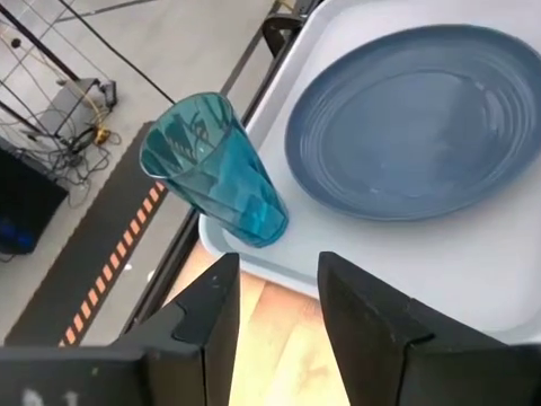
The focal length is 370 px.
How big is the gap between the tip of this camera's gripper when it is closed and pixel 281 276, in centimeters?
25.1

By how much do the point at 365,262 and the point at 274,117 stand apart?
0.802 ft

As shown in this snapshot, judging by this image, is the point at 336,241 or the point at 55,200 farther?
the point at 55,200

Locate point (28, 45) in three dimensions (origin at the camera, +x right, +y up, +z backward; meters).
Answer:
(-1.994, 1.298, -2.872)

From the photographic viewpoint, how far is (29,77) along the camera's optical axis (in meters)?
3.068

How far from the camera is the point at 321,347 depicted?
32.2 centimetres

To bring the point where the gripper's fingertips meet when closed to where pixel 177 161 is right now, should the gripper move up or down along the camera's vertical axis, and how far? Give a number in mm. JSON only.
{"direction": "up", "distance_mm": 57}

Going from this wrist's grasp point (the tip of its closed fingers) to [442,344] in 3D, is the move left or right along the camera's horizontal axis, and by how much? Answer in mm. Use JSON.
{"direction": "right", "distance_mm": 23}

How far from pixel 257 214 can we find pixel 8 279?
244.9cm

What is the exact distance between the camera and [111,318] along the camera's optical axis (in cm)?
159.2

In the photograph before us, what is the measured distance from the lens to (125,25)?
3.373 m

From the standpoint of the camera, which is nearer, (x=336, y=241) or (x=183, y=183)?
(x=183, y=183)

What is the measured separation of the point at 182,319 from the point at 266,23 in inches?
23.63

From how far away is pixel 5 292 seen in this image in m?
2.090

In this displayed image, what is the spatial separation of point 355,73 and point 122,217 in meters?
1.759

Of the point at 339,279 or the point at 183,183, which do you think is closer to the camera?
the point at 339,279

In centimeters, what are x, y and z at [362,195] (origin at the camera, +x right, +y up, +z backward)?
(9.5, 0.8, -38.5)

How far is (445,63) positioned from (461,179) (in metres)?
0.130

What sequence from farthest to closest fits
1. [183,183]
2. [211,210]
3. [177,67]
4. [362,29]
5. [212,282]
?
[177,67] > [362,29] > [211,210] > [183,183] > [212,282]

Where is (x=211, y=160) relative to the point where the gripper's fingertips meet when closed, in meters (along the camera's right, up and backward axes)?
(-0.050, 0.053, -0.176)

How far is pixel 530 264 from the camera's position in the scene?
0.960 ft

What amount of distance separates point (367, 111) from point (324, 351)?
265 millimetres

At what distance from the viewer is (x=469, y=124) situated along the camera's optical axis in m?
0.362

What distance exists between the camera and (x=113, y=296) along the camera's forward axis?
1659 millimetres

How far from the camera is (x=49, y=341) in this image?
5.561 ft

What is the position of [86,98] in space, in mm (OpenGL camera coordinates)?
(-1370, 775, -2624)

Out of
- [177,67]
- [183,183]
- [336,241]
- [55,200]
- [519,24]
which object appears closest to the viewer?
[183,183]
